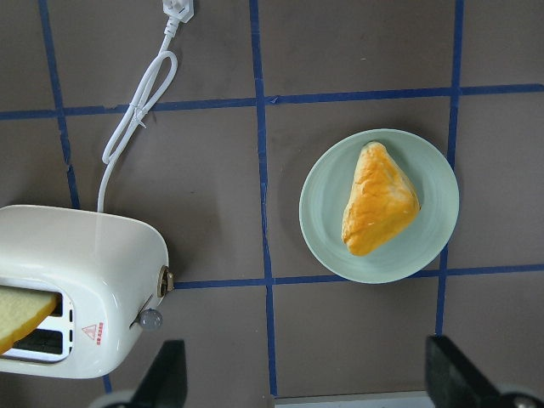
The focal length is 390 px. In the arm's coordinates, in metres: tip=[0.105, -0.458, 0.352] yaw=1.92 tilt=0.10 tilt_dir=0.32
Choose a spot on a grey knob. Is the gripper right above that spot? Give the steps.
Grey knob: pixel (150, 322)
Spot straight below the gripper: (284, 196)
Offset right in the image ≈ -0.139 m
Offset up in the image ≈ -0.103 m
Image right, in the arm's axes = (cos(yaw), sin(yaw)) = (cos(1.92), sin(1.92)) = (-0.342, 0.940)
Image up, in the arm's axes = (-sin(yaw), cos(yaw)) = (-0.940, -0.342)
Move = offset right × image right + offset up × image up = -0.139 × (-0.342, 0.940) + (-0.103) × (-0.940, -0.342) = (0.144, -0.095) m
Goal = tip + move = (0.105, -0.458) + (0.144, -0.095) = (0.249, -0.553) m
Distance to move = √(0.144² + (-0.095)²) = 0.173 m
Lined up (within 0.02 m)? 0.173 ≥ 0.02, so no
